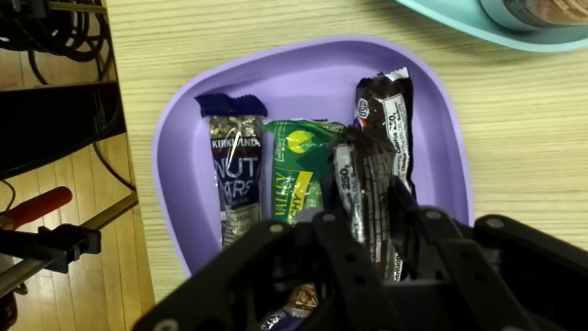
Q1. Estimate how far from the lens the purple bowl seen at (305, 92) is.
1) 11 cm
2) 23 cm
A1. 2

Q2. Checking: how far is the spot at pixel (84, 214) from my camera right now?
1) 79 cm
2) 113 cm
A2. 2

Q3. Find the depth of the spot at pixel (566, 57).
1) 36 cm
2) 13 cm
3) 21 cm
4) 60 cm
A3. 3

Q4. Farther one, the spot at pixel (347, 0) or the spot at pixel (391, 163)?
1) the spot at pixel (391, 163)
2) the spot at pixel (347, 0)
A4. 2

